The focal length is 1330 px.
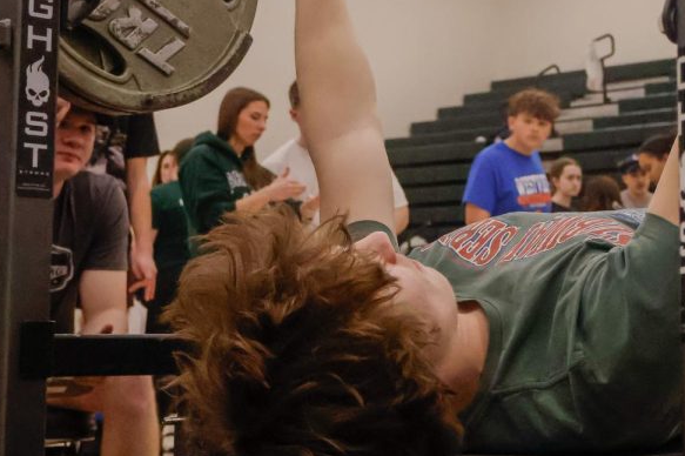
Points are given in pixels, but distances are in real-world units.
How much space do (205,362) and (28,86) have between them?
1.69 ft

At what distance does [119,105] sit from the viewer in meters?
2.02

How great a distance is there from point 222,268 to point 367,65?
693 mm

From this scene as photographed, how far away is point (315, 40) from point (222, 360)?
74cm

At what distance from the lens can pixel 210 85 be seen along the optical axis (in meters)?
2.22

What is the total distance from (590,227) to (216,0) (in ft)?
2.81

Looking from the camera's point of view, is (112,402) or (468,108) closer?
(112,402)

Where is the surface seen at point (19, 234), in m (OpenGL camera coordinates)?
(-0.39, -0.01, -1.65)

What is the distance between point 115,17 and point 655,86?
30.9 ft

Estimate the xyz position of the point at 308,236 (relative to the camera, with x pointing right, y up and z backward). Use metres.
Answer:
(-0.03, -0.01, -1.34)

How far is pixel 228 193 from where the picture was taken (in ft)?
13.7

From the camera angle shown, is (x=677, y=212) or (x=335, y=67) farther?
(x=335, y=67)

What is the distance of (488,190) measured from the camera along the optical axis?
5.51 m

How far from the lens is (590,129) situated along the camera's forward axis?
1090cm

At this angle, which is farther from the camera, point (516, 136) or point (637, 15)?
point (637, 15)

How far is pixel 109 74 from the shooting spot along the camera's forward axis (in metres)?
2.05

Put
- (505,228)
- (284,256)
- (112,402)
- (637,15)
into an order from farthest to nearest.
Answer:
(637,15) → (112,402) → (505,228) → (284,256)

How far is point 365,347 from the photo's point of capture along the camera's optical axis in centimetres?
127

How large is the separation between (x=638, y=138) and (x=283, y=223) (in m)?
8.78

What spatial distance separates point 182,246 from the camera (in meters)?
4.39

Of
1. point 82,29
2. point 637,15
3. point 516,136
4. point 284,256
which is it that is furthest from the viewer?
point 637,15

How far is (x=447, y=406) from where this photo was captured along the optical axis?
136 centimetres

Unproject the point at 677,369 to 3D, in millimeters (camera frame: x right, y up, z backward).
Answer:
(338, -143, -1339)
